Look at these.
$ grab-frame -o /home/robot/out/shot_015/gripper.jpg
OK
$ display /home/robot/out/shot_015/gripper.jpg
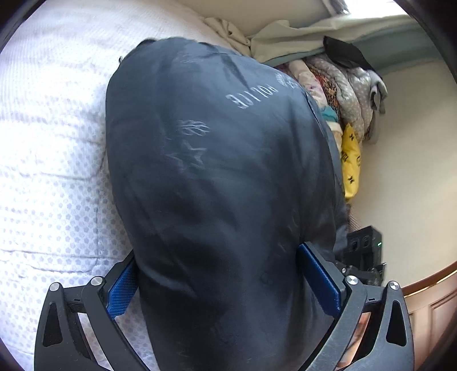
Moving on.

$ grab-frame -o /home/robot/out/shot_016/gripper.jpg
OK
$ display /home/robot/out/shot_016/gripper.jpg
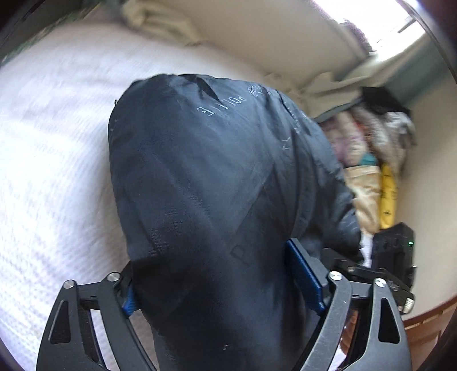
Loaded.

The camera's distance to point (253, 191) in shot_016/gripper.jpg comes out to 10.7 cm.
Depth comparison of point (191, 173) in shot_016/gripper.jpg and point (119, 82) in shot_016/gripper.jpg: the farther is point (119, 82) in shot_016/gripper.jpg.
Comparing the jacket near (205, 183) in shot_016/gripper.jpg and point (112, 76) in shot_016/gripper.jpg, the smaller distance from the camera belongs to the jacket near (205, 183) in shot_016/gripper.jpg.
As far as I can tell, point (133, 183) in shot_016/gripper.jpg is 9.1 cm from the camera.
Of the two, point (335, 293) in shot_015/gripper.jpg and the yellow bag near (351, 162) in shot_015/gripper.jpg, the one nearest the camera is point (335, 293) in shot_015/gripper.jpg.
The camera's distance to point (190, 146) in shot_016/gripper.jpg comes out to 9.8 cm.
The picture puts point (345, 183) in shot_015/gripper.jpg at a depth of 57.2 cm.
